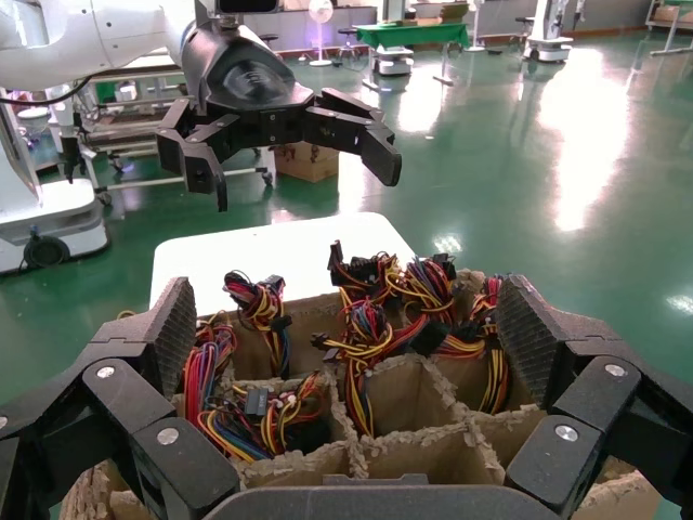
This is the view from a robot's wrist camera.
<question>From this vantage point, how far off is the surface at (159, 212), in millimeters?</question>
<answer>~2858 mm</answer>
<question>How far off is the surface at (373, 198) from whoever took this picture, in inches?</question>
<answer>~115.3 in</answer>
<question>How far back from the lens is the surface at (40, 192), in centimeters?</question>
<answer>~233.3 cm</answer>
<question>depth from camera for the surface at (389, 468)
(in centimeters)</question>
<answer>~37.0 cm</answer>
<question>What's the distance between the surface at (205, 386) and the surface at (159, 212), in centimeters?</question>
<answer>~272.6 cm</answer>
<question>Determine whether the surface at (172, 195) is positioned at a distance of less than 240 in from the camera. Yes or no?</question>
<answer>yes</answer>
